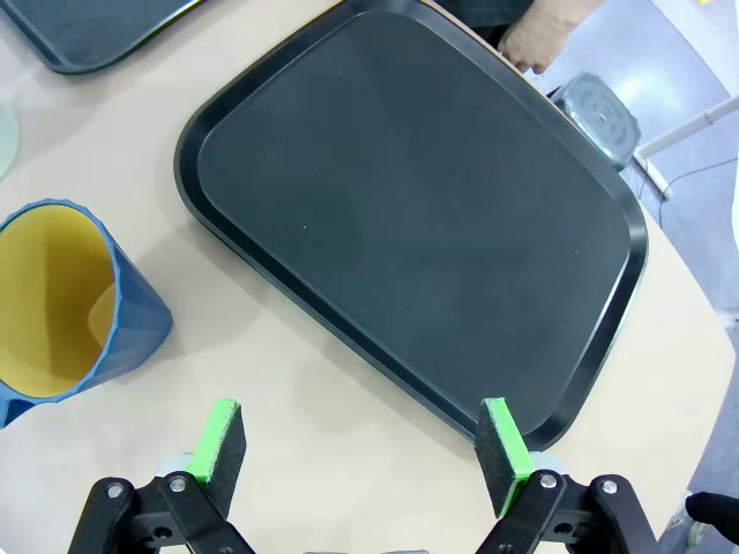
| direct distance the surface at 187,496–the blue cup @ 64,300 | 7 inches |
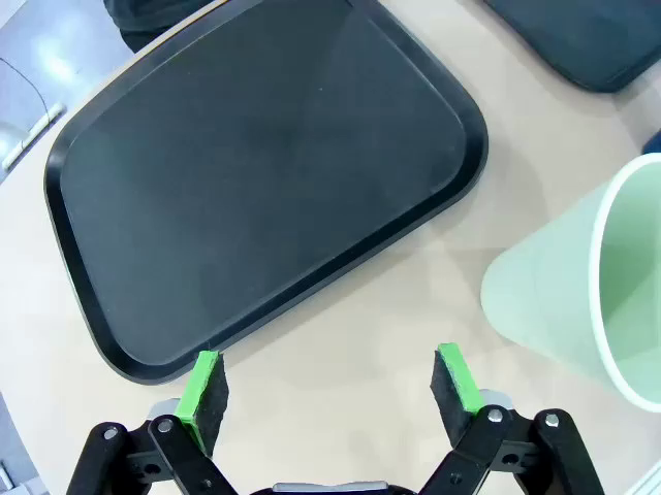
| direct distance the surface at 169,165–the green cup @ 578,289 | 11 inches |
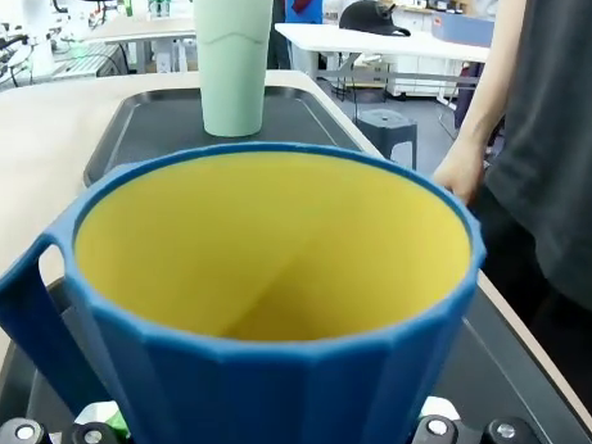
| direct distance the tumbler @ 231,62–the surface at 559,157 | 13 inches |
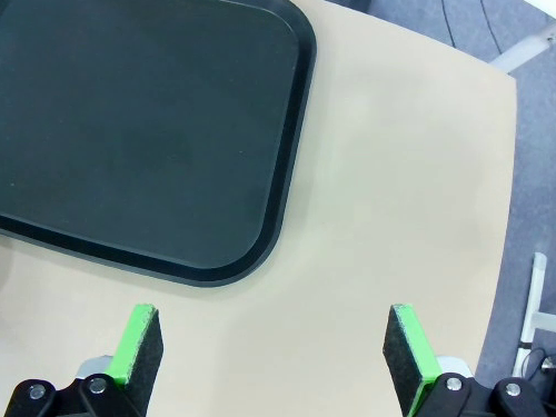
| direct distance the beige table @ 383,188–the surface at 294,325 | 6 inches |
